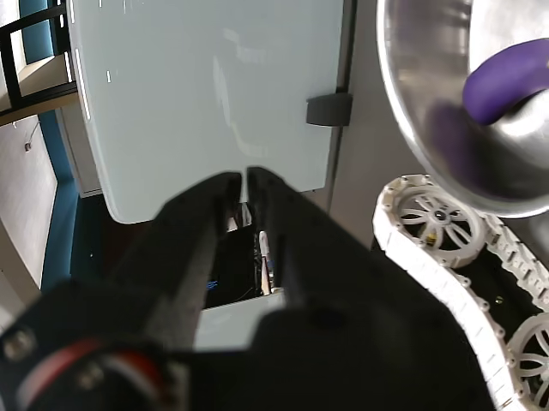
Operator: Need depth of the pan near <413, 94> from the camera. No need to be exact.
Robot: 27 centimetres
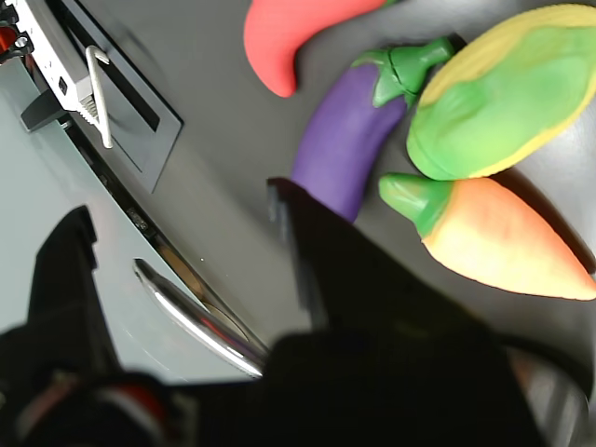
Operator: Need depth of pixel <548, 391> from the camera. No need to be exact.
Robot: 22 centimetres
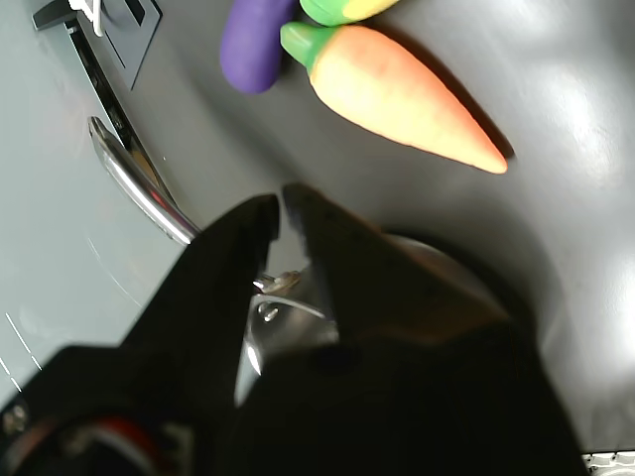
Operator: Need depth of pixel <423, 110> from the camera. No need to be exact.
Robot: 20 centimetres
